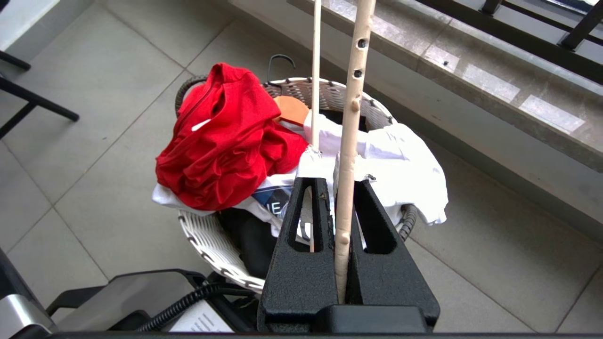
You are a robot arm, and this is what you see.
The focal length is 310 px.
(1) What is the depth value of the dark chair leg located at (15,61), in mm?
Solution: I'd say 1141 millimeters.
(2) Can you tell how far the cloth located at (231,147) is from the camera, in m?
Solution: The camera is 0.403 meters from the cloth located at (231,147).
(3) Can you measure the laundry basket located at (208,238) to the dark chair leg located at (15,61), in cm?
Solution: Close to 124.0 centimeters.
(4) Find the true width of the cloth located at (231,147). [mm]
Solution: Probably around 206 millimeters.
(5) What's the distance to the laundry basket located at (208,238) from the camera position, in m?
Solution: About 0.505 meters from the camera.
